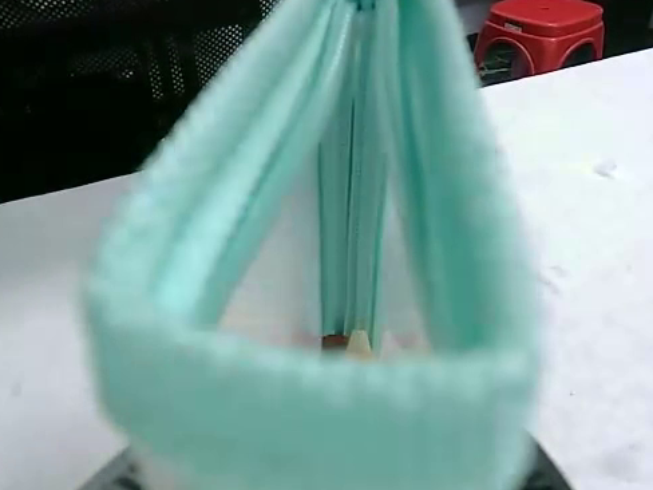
1. Is pixel column 535, row 376 further away from the camera than pixel column 638, row 18?
a. Yes
b. No
b.
2. What distance is pixel column 646, row 172 from the camera at?
a. 43.4 centimeters
b. 90.6 centimeters
a.
3. Is pixel column 501, row 99 nearer than 30 centimeters to the camera or not?
a. Yes
b. No
b.
4. Give me the depth of pixel column 547, row 200.
a. 77.8 centimeters
b. 21.8 centimeters
c. 41.2 centimeters
d. 11.6 centimeters
c.
5. How far is pixel column 645, row 400 from where the picture was taken?
a. 61.4 centimeters
b. 28.4 centimeters
b.
6. At what distance from the camera does pixel column 646, row 168 appear?
a. 20.9 centimeters
b. 43.7 centimeters
b.
